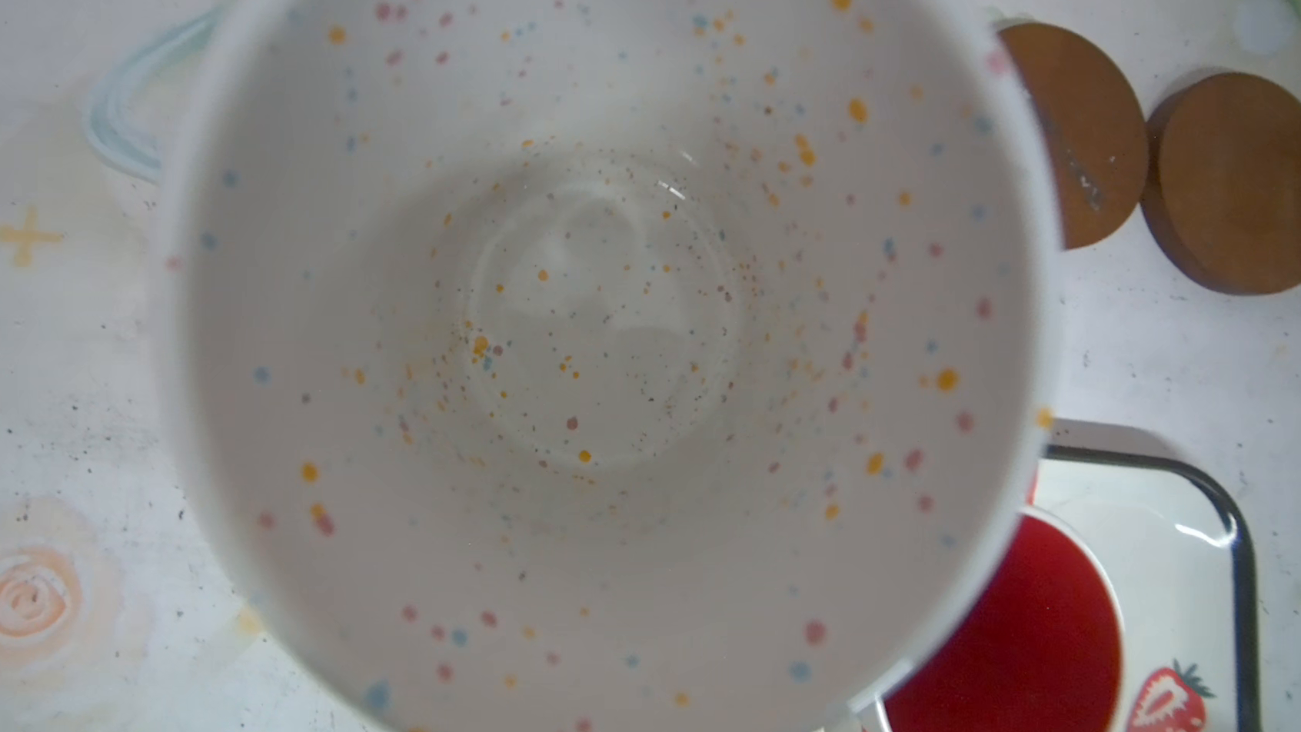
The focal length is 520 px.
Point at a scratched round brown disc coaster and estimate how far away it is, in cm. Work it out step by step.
Location: (1083, 95)
Edge pixels: (1056, 27), (1119, 227)
Apparent span = √((1119 − 1056)² + (227 − 27)²) = 210 px
Real span ≈ 10.0 cm
Depth = focal length × real span / apparent span = 520 × 10.0 / 210 = 24.8 cm
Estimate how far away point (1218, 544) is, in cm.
24.3
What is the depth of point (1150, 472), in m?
0.236
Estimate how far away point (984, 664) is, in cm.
19.1
